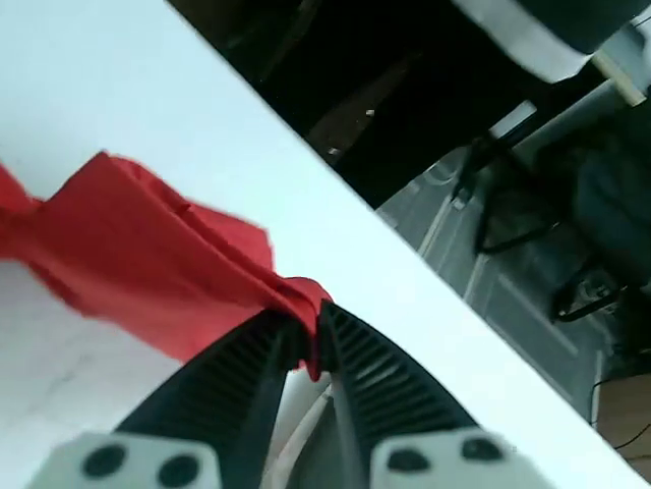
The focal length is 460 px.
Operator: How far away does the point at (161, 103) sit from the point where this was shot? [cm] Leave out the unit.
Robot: 41.8
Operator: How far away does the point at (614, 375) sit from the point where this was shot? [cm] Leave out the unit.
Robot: 184.1
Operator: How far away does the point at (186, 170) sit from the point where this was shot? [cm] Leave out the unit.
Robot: 40.2
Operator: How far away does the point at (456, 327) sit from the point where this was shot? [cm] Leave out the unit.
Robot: 49.2
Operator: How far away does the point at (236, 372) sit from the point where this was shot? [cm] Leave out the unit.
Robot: 10.0
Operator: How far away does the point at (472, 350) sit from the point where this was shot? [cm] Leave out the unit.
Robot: 48.9
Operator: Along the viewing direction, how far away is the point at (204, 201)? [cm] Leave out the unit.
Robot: 39.8
